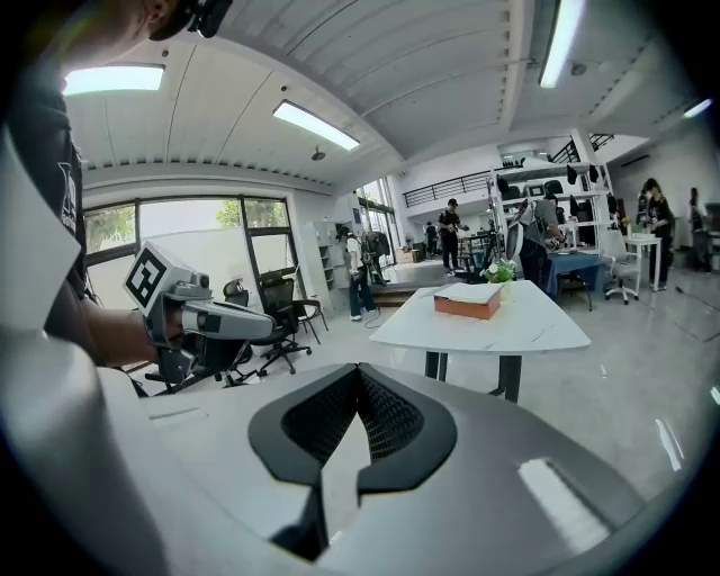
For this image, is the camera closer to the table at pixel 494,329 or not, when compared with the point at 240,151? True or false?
true
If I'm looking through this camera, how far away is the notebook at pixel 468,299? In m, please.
0.536 m
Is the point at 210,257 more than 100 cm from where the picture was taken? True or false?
true
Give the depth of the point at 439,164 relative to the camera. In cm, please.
596.6 cm
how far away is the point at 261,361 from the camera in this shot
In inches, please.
77.9 in
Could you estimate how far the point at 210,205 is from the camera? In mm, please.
2106 mm
